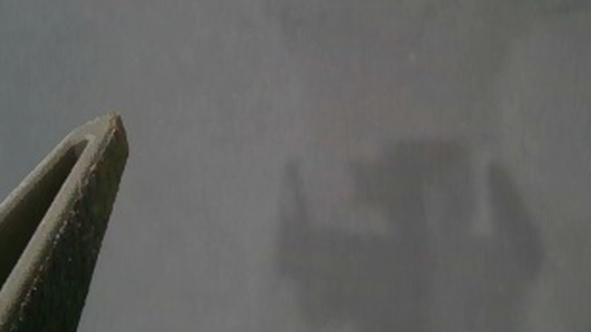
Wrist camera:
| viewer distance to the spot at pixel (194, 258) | 34.5 cm |
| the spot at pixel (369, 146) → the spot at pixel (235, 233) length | 8.7 cm |
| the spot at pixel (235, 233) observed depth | 34.0 cm |
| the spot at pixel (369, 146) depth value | 32.4 cm |
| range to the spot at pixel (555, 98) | 30.4 cm |
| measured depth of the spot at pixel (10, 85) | 36.0 cm |
